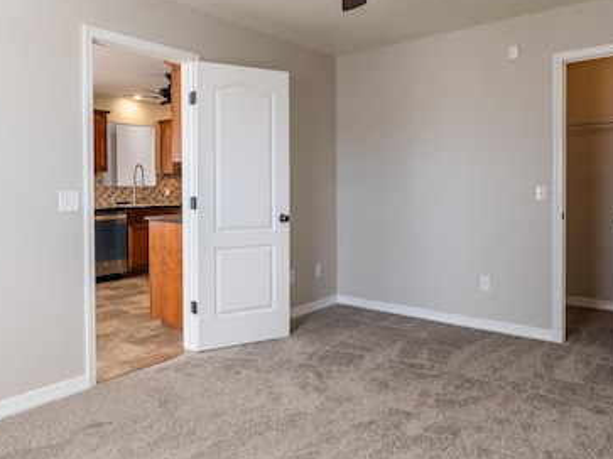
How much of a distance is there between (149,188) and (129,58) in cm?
297

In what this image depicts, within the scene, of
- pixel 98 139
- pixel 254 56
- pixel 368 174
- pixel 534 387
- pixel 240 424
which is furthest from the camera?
pixel 98 139

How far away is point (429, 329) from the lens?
14.2 ft

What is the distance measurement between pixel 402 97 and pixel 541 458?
323cm

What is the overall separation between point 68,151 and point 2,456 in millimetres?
1603

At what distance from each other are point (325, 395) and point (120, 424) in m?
1.12

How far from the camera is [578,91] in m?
5.25

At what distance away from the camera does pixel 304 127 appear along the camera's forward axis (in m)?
4.71

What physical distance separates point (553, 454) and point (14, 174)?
2.91 metres

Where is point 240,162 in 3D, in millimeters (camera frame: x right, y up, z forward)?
(-511, 507, 3721)

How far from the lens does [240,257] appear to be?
12.4 ft

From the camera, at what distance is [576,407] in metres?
2.87

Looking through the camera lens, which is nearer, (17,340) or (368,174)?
(17,340)

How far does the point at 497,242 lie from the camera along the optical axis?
4.33m

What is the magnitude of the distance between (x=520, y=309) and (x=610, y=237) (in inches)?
62.7

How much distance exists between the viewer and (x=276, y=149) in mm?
3914

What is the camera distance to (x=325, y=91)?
16.2 feet

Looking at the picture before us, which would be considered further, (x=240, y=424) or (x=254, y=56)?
(x=254, y=56)

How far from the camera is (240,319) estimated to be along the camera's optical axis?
12.4 feet

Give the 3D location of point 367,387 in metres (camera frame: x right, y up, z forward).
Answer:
(0.34, -0.92, 3.03)

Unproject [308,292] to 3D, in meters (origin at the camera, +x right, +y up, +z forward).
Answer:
(-0.01, -0.60, 4.84)

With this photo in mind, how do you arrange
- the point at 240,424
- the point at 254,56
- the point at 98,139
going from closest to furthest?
the point at 240,424 < the point at 254,56 < the point at 98,139

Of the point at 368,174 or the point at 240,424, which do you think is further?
the point at 368,174
